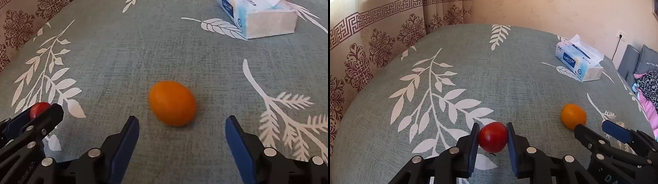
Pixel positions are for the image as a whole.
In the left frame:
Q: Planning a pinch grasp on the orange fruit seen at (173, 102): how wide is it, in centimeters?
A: 4.2 cm.
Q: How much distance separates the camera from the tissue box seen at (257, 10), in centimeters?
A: 19.0 cm.
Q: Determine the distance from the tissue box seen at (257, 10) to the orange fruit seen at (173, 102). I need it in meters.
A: 0.154 m.
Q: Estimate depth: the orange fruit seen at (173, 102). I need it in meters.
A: 0.139 m.
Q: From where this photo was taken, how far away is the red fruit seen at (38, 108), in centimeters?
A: 11.8 cm.
